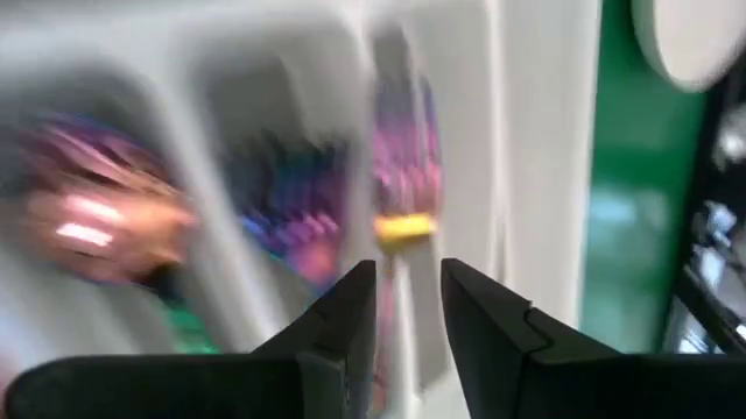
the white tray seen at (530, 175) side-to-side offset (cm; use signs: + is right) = 8
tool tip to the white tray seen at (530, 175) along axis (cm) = 13
